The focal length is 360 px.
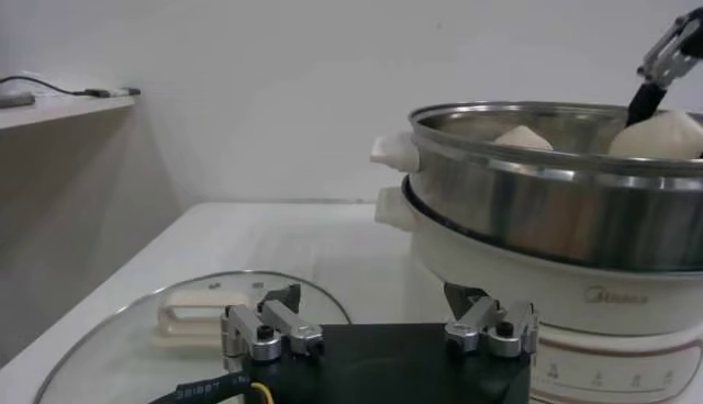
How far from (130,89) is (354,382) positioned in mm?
754

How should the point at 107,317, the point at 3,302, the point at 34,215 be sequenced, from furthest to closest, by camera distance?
1. the point at 3,302
2. the point at 34,215
3. the point at 107,317

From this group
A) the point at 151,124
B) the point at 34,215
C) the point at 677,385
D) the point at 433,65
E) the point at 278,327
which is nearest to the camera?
the point at 278,327

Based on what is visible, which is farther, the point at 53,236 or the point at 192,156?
the point at 53,236

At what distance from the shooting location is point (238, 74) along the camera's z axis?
2.195ft

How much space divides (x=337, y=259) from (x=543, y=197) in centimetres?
34.4

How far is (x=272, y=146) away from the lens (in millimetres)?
715

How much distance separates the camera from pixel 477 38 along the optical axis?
0.620 meters

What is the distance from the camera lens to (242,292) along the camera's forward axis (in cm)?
45.1

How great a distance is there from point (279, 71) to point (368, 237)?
34.5 centimetres

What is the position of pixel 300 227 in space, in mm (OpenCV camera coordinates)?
(-90, 35, 639)

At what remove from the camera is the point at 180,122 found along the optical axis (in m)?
0.709

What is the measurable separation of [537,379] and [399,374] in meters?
0.195

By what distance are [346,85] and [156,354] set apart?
0.514m

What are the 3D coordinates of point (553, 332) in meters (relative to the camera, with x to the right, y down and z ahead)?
(0.146, 0.090, 0.261)

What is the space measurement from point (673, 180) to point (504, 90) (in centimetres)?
48.8

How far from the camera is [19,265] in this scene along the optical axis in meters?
0.852

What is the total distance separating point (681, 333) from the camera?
0.254 meters

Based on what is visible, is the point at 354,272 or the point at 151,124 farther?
the point at 151,124

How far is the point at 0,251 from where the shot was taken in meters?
0.840

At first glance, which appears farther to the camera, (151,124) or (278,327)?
(151,124)

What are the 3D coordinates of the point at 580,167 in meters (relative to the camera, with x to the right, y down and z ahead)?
(0.140, -0.025, 0.220)

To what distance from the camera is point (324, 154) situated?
0.714m
